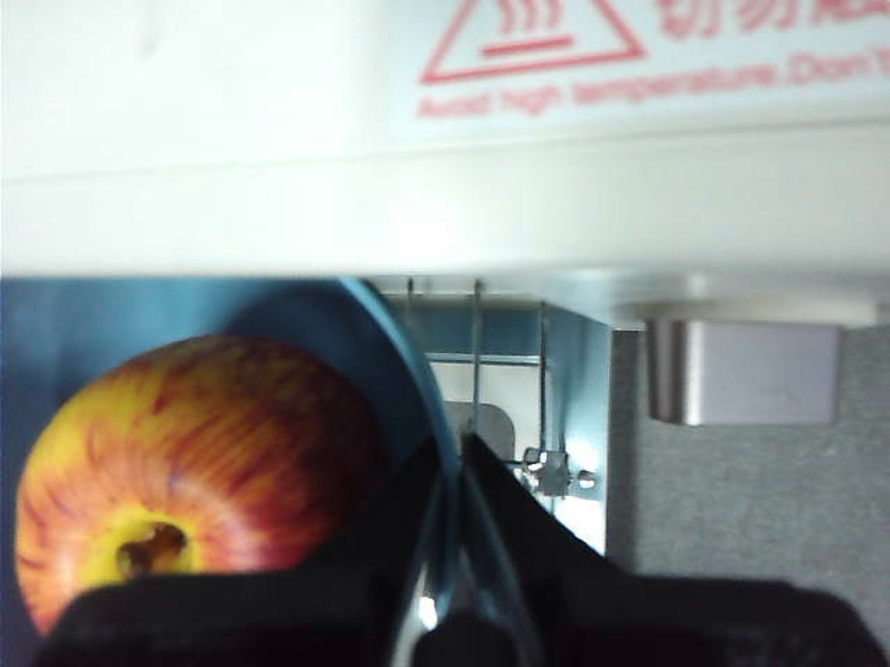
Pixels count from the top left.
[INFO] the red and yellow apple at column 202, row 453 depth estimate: 10.8 centimeters.
